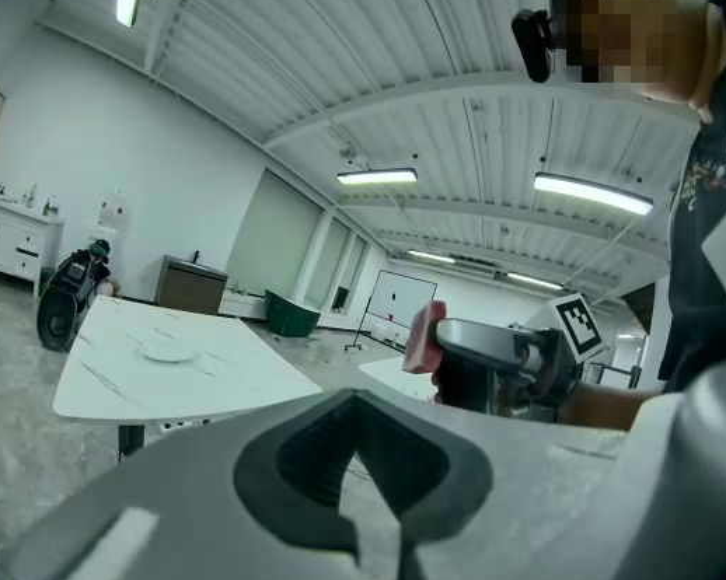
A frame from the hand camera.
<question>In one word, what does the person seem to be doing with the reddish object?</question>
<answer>Gripping</answer>
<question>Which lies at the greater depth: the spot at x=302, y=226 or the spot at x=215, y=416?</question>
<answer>spot at x=302, y=226</answer>
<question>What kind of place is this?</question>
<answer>It is a large indoor room with white walls and a corrugated ceiling.</answer>
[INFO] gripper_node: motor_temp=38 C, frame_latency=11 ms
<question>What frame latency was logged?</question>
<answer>11 ms</answer>
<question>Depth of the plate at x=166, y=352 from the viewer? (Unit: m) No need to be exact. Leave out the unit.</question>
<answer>0.5</answer>
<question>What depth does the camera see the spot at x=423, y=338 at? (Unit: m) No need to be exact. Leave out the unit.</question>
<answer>0.2</answer>
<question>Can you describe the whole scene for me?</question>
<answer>A wide-angle view shows a bright room with white walls, long ceiling lights and a white table with grey veins. On the right, a person in dark clothing is near a gripper-like device that has a black and white square marker and is holding something reddish. A green tub, a whiteboard on a stand and some cabinets are in the background.</answer>
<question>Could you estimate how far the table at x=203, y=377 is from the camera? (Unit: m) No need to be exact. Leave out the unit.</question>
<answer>0.5</answer>
